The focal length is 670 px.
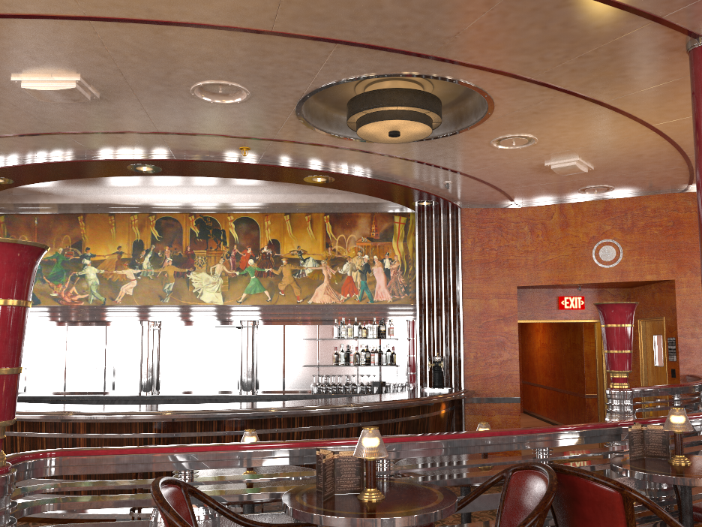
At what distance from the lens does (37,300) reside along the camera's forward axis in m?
9.51

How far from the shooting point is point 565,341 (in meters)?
12.6

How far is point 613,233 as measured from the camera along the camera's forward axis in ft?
28.5

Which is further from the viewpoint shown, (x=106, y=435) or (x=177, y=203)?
(x=177, y=203)

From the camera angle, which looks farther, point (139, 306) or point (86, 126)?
point (139, 306)

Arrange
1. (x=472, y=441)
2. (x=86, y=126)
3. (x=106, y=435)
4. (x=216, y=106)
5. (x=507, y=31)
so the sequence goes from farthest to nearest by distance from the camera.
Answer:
(x=106, y=435) → (x=86, y=126) → (x=216, y=106) → (x=507, y=31) → (x=472, y=441)

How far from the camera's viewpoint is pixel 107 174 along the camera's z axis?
741 centimetres

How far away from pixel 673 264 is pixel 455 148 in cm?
365

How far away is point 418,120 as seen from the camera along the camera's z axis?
535cm

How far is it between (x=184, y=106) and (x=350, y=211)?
4349mm

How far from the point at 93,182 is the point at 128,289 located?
1.58 meters

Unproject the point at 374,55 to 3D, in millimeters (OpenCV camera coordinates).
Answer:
(160, -1402, 4511)

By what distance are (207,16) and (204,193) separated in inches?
224

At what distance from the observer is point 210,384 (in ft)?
31.4

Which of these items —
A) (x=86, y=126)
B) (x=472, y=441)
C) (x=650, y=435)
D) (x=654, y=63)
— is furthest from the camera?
(x=86, y=126)

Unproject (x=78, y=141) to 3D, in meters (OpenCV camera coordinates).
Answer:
(-2.61, -1.16, 6.42)

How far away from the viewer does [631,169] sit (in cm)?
746

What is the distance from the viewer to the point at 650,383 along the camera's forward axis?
9.15 meters

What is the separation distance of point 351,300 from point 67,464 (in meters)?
7.05

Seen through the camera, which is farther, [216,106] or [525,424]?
[525,424]

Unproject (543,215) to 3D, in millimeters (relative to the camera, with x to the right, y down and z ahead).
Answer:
(2653, -656, 9147)

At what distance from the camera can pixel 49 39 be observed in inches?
169

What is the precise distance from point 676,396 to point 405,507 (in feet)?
16.2
